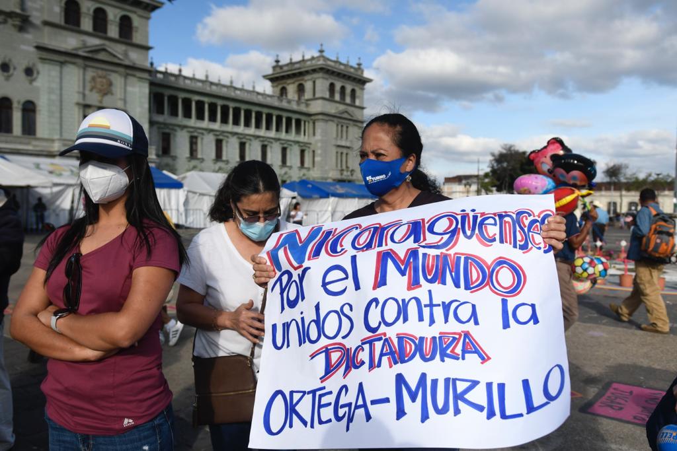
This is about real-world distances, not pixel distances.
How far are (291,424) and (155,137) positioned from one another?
48.1m

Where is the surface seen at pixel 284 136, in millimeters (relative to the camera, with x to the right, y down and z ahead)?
(-6257, -10364, 59312)

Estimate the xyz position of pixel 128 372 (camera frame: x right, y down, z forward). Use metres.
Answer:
(-0.75, 0.52, 1.81)

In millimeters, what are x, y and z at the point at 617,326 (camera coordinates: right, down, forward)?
(3813, 1384, 6988)

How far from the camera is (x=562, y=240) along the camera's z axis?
6.91 feet

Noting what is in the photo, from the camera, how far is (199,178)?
30.0m

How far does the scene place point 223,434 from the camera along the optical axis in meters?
2.27

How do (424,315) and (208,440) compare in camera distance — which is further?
(208,440)

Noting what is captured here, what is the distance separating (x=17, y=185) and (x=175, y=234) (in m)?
10.6

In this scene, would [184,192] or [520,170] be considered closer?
[184,192]

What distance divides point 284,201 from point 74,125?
1840 cm

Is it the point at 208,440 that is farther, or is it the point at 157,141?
the point at 157,141

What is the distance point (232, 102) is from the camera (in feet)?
179

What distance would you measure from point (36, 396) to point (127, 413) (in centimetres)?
321

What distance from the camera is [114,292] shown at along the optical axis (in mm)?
1810

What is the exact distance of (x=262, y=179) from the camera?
7.82ft

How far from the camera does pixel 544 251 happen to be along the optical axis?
82.1 inches

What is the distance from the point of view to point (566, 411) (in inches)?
75.2

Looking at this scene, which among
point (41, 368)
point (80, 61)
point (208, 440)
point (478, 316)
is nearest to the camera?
point (478, 316)

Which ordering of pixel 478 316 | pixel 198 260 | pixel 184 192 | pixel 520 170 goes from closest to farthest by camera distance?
pixel 478 316 → pixel 198 260 → pixel 184 192 → pixel 520 170

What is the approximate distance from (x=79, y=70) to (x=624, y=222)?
44.9 m

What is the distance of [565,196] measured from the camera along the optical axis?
5641 millimetres

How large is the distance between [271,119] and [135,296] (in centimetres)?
5904
